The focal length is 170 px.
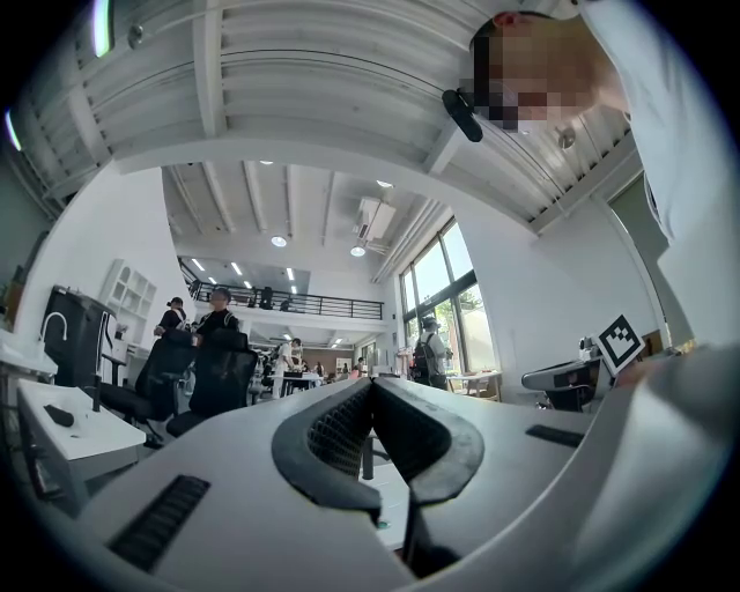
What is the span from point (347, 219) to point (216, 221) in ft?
18.43

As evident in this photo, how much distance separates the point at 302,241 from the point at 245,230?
2692 mm

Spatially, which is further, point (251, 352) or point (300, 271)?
point (300, 271)

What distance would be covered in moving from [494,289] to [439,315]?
2025 millimetres

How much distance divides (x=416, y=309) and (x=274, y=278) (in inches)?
269.44

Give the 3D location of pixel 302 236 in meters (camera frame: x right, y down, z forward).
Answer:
(-2.971, -2.560, 7.384)

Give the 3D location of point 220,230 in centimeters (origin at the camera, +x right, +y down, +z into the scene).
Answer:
(-665.1, -281.5, 620.7)

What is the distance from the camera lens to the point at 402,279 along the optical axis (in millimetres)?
7116

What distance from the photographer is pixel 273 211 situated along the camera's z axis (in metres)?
6.05

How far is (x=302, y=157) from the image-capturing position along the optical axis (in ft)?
3.85

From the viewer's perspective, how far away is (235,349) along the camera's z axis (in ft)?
4.28

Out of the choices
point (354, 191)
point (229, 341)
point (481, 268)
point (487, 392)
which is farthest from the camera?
point (354, 191)

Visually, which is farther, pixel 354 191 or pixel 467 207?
pixel 354 191

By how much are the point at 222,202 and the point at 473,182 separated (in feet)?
25.81

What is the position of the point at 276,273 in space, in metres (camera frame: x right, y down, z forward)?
(-4.360, -0.943, 7.749)

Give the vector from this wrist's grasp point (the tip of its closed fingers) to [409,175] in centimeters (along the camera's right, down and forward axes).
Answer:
(35.9, -110.0, 124.2)

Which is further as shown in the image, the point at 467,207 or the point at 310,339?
the point at 310,339

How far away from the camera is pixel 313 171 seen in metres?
4.77

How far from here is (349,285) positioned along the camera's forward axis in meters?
7.68

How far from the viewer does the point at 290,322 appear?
618.3cm

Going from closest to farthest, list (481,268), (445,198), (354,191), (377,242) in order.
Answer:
(445,198), (481,268), (354,191), (377,242)

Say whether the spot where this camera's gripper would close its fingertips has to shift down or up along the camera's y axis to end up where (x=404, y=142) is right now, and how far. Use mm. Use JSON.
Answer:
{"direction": "up", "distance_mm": 1412}

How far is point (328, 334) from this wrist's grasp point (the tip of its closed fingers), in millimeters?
7469

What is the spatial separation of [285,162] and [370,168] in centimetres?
73.3

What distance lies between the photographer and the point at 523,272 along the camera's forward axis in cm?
226.0

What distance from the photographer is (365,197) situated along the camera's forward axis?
15.938 ft

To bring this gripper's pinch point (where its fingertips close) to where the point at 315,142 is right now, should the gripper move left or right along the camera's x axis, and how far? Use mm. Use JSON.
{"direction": "left", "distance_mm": 426}
